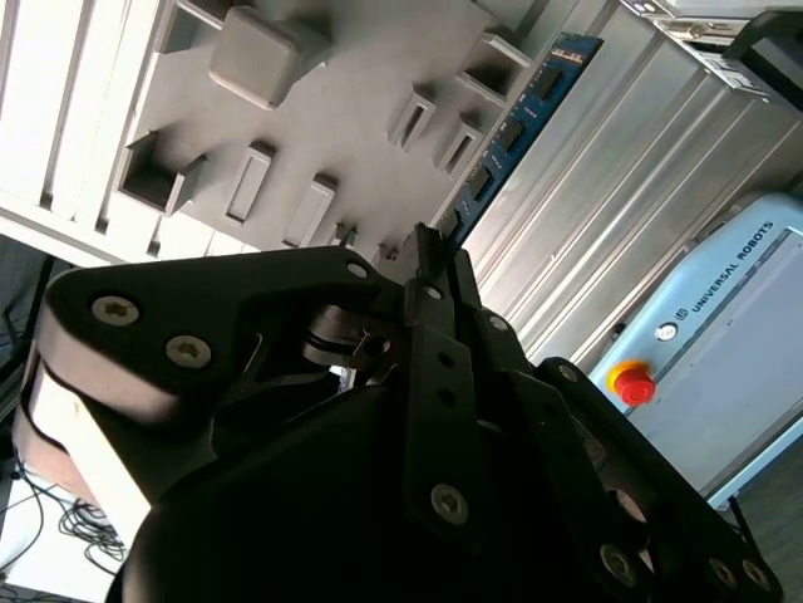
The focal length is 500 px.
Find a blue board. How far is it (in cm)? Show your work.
Position in the image: (572, 50)
Opposite edges: (444, 236), (583, 36)
Size in the image = sqrt((583 - 444)^2 + (236 - 36)^2) = 244 px
Real size ≈ 6.9 cm
Distance from the camera = focal length * real size / size in the image = 500 * 6.9 / 244 = 14.1 cm
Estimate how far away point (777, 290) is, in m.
0.378
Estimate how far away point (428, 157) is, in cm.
34.6
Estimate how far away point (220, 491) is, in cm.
6.1
